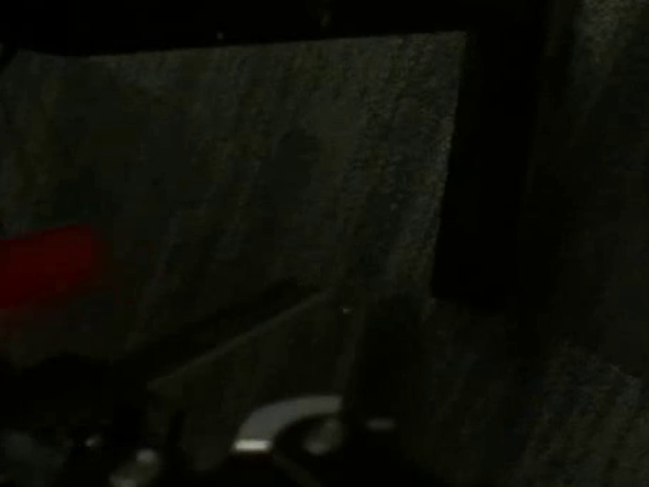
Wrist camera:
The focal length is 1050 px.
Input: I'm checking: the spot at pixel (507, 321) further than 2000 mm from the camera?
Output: No.
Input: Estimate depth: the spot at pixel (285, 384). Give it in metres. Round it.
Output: Depth: 1.20 m.
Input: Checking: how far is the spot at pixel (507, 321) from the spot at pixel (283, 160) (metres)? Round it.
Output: 0.29 m or so.
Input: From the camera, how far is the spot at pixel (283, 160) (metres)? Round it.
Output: The depth is 1.14 m.
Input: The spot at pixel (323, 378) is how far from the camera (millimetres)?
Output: Roughly 1174 mm.
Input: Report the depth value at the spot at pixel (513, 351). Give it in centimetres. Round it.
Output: It's about 106 cm away.
